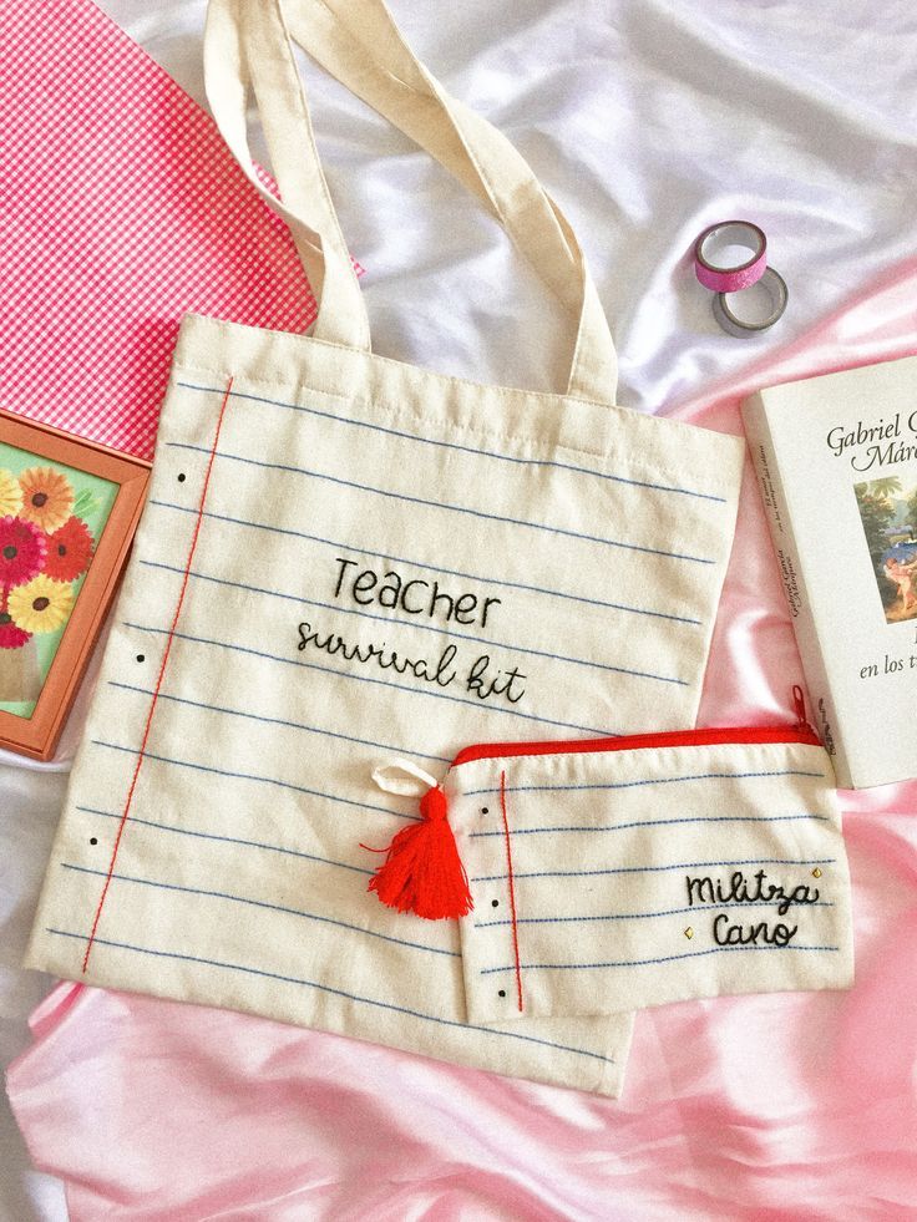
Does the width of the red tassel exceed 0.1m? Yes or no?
no

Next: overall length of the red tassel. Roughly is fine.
0.07m

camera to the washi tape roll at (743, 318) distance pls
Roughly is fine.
1.02m

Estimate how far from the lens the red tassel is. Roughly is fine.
0.94m

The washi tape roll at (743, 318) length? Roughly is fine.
0.05m

